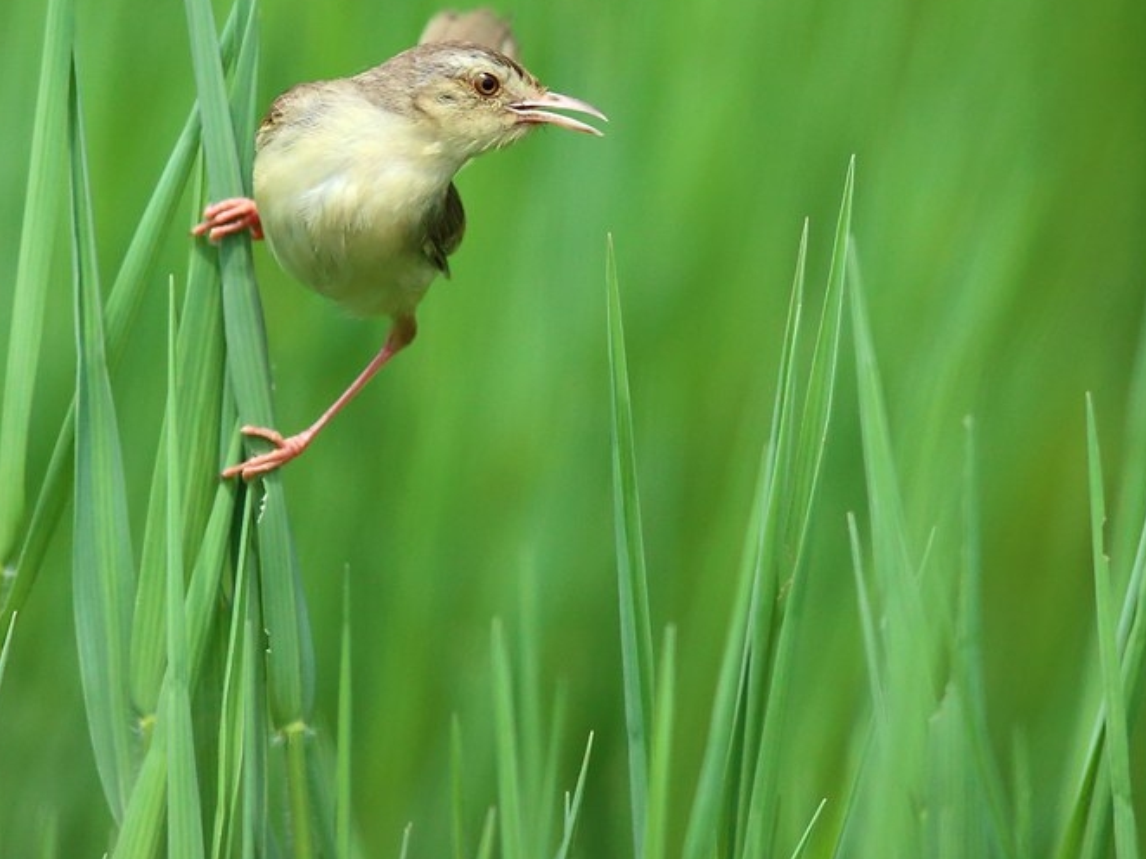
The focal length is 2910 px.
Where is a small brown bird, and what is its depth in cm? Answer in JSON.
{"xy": [381, 180], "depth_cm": 34.6}
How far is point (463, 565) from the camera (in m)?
0.43
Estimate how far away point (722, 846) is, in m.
0.29
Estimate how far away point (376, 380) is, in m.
0.44
